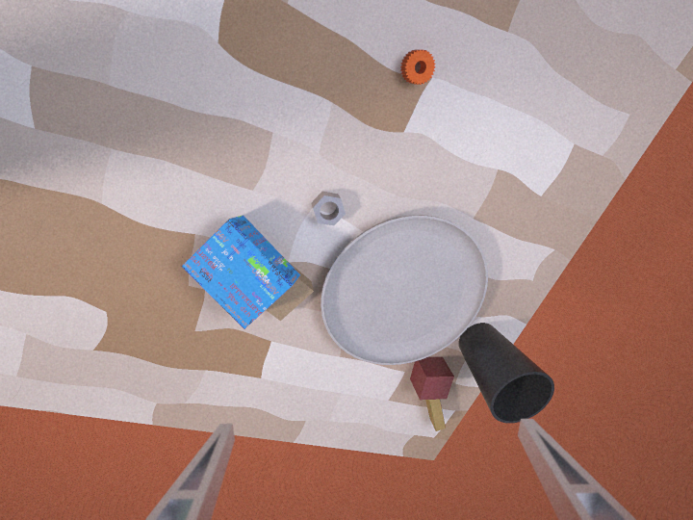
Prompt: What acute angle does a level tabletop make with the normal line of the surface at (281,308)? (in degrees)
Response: 90°

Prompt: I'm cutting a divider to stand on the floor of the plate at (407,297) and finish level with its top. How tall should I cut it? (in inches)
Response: 0.5 in

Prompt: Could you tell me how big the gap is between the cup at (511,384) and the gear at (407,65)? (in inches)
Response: 10.5 in

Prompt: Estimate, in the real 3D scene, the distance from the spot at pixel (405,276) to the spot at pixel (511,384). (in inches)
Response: 6.7 in

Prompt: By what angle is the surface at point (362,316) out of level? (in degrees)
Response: 0°

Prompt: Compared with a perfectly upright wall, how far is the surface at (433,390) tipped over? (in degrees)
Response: 90°

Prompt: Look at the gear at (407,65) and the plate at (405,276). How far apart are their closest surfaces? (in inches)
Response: 4.3 in

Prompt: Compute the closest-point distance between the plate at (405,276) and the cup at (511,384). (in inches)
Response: 0.5 in

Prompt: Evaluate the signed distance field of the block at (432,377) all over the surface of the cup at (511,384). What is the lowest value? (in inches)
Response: 0.7 in

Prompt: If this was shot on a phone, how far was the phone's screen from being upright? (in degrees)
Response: 61°

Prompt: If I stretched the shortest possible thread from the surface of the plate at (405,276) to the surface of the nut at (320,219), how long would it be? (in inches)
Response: 0.9 in

